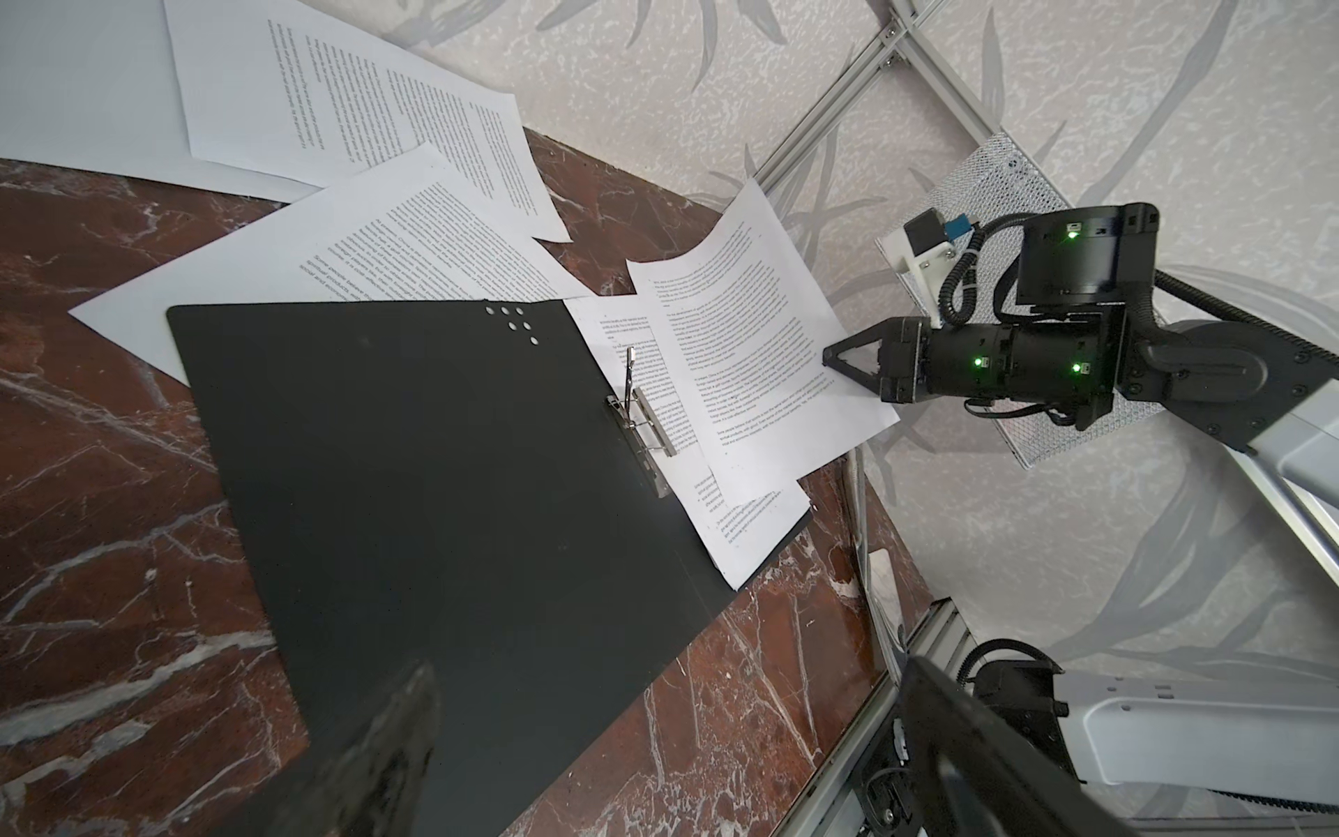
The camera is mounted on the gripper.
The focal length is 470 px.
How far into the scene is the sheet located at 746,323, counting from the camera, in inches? Approx. 21.1 inches
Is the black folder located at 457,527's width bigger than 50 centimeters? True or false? False
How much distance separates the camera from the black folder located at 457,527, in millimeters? Approx. 293 millimeters
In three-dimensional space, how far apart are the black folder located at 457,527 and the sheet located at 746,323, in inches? Approx. 14.4 inches
